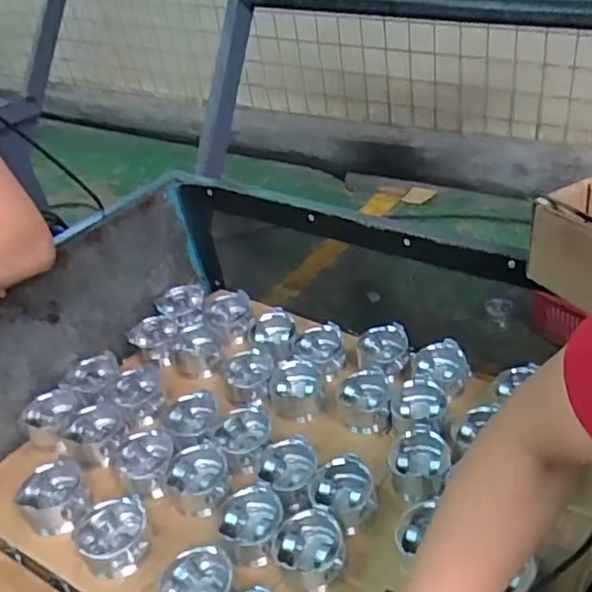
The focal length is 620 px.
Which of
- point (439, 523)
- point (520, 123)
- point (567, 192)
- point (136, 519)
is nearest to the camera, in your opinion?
point (439, 523)

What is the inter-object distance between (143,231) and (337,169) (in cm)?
171.2

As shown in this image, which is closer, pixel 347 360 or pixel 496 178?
pixel 347 360

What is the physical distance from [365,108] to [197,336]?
198.5cm

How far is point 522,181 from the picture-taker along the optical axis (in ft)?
6.79

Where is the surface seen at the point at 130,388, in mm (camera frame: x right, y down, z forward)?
(-220, 128, 881)

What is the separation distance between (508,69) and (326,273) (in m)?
1.10

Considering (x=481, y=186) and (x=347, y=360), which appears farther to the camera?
(x=481, y=186)

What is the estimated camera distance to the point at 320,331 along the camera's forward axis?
889 millimetres

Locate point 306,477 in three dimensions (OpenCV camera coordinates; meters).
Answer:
(0.013, 0.208, 0.700)

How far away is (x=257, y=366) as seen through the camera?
0.88 meters

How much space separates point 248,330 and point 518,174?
4.780 feet

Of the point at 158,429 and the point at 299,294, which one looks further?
the point at 299,294

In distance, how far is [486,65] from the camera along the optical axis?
223.7 cm

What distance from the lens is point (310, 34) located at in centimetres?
245.4

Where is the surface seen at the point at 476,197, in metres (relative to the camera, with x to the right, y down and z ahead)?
(0.619, -0.335, 2.080)

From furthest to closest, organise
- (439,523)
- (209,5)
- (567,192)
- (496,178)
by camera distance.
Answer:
(209,5)
(496,178)
(567,192)
(439,523)

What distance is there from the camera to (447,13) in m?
0.81

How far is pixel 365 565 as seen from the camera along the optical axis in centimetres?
63.8

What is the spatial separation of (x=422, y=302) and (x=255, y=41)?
139.4 cm

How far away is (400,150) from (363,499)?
1.94 meters

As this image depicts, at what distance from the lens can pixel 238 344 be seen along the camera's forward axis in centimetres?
95.0

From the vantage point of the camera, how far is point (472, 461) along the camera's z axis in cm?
37.3
